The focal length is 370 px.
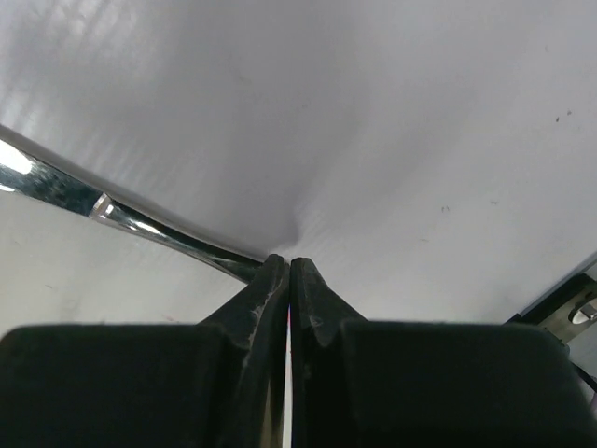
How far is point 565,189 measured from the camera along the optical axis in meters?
0.194

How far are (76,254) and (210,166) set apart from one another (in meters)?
0.058

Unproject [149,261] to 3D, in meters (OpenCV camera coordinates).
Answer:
(-0.057, 0.016, 0.142)

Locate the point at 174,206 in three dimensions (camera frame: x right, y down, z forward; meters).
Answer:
(-0.044, -0.005, 0.132)

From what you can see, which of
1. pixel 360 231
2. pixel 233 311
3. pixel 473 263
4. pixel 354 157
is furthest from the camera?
pixel 473 263

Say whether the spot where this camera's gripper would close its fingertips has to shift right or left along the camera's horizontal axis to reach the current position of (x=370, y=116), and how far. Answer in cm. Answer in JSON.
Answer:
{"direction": "right", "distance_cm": 3.0}

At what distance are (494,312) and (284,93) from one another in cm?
21.4

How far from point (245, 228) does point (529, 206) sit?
0.500 feet

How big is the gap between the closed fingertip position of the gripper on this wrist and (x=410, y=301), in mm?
95

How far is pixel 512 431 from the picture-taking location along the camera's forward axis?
0.092ft

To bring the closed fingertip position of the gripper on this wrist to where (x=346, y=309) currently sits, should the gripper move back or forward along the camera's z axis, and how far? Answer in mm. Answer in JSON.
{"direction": "back", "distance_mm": 58}

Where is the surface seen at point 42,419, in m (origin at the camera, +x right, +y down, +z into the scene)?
(-0.020, 0.016, 0.029)

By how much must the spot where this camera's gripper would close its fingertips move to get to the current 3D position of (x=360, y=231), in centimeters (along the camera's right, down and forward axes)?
(3.2, -1.4, 1.7)

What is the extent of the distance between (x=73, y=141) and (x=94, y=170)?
0.011 metres

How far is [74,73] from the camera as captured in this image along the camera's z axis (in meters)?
0.101

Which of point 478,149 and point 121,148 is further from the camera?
point 478,149

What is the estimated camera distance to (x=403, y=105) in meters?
0.137

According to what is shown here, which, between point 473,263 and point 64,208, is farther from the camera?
point 473,263

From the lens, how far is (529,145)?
16.8 cm

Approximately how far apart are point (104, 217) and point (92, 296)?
1.47 inches

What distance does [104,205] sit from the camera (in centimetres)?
12.4

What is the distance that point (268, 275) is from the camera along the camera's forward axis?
12.0cm

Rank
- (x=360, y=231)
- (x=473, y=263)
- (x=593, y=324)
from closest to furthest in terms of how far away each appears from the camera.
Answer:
(x=360, y=231) < (x=473, y=263) < (x=593, y=324)

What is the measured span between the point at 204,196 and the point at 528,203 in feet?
0.545

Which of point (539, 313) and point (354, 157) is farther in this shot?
point (539, 313)

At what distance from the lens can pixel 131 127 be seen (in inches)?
4.44

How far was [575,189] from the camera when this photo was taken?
0.647ft
